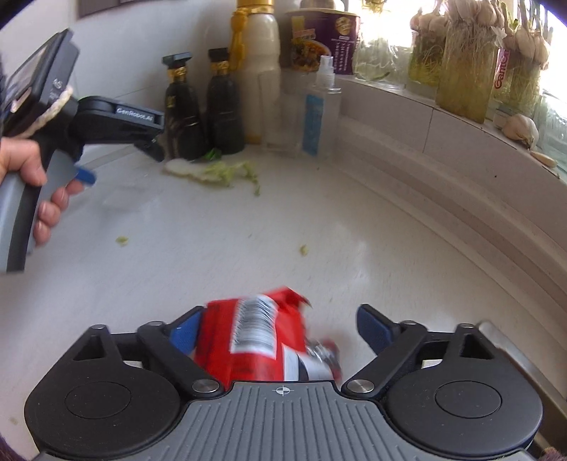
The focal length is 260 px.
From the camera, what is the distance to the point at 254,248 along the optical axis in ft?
0.70

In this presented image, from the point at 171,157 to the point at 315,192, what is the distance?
8.61 inches

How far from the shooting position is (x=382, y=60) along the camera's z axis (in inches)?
10.91

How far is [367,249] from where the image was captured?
21.6 centimetres

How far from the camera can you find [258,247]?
21.6 centimetres

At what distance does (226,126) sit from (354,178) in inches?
7.24

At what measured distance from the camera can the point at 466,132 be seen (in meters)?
0.19

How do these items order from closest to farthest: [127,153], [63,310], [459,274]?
[63,310] → [459,274] → [127,153]

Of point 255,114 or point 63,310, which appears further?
point 255,114

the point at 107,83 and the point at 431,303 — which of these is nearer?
the point at 431,303

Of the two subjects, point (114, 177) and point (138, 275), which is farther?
point (114, 177)

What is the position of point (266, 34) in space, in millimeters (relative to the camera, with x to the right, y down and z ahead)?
(-25, -279, 269)

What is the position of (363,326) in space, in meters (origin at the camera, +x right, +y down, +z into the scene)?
(0.036, 0.037, 0.114)

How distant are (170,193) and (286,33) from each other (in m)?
0.30

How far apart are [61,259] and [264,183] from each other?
0.24 meters

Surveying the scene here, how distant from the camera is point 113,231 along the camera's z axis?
0.754 feet

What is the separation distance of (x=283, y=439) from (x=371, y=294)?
154mm

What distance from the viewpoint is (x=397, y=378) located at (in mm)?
62

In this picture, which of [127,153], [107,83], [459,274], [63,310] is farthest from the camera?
[127,153]

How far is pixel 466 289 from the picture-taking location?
181 mm

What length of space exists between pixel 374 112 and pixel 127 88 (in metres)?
0.34

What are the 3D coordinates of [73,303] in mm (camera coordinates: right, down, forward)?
(-175, 48, 163)

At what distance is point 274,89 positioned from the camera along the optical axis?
0.33m
